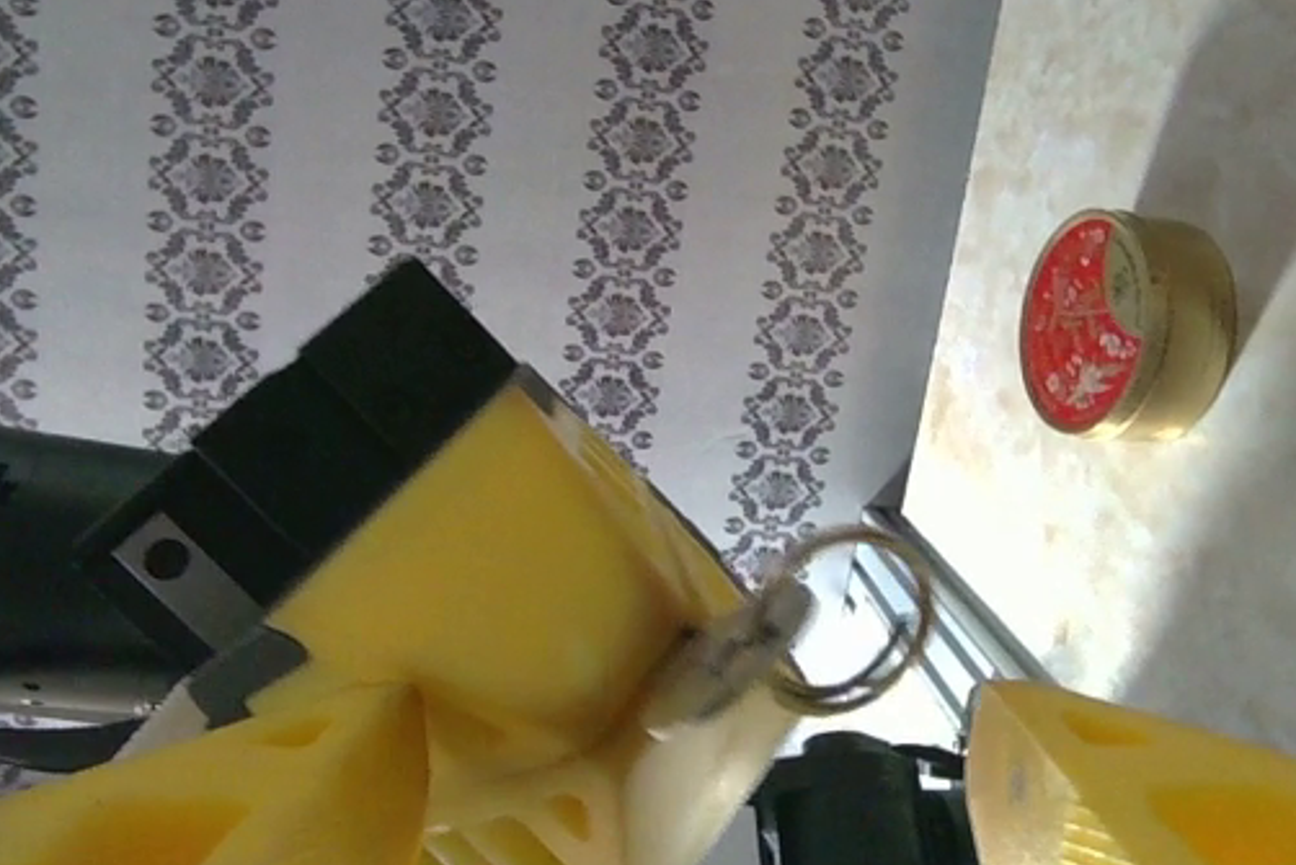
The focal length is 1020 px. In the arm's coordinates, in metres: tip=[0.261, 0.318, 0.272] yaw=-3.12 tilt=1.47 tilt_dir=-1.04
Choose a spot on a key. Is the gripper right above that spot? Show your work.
Key: pixel (742, 664)
Spot straight below the gripper: (699, 730)
Gap right in the image ~ 0.012 m
Gap up in the image ~ 0.003 m
Image right, in the arm's axes = (cos(yaw), sin(yaw)) = (cos(-3.12), sin(-3.12)) = (-1.000, -0.022)
Image up, in the arm's axes = (-sin(yaw), cos(yaw)) = (0.022, -1.000)
Move = gap right * image right + gap up * image up = 0.012 * (-1.000, -0.022) + 0.003 * (0.022, -1.000) = (-0.012, -0.003) m
Target = tip + move = (0.261, 0.318) + (-0.012, -0.003) = (0.249, 0.315) m
Distance to move = sqrt((-0.012)**2 + (-0.003)**2) = 0.012 m
Lined up (within 0.02 m)? 0.012 < 0.02, so yes
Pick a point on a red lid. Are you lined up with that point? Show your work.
Red lid: pixel (1124, 329)
Spot straight below the gripper: (699, 730)
Gap right in the image ~ -0.193 m, ignoring height (the point only appears right of the landing spot because of the viewpoint)
Gap up in the image ~ 0.210 m
Image right, in the arm's axes = (cos(yaw), sin(yaw)) = (cos(-3.12), sin(-3.12)) = (-1.000, -0.022)
Image up, in the arm's axes = (-sin(yaw), cos(yaw)) = (0.022, -1.000)
Move = gap right * image right + gap up * image up = -0.193 * (-1.000, -0.022) + 0.210 * (0.022, -1.000) = (0.198, -0.206) m
Target = tip + move = (0.261, 0.318) + (0.198, -0.206) = (0.459, 0.112) m
Distance to move = sqrt(0.198**2 + (-0.206)**2) = 0.286 m
Lined up (within 0.02 m)? 0.286 >= 0.02, so no
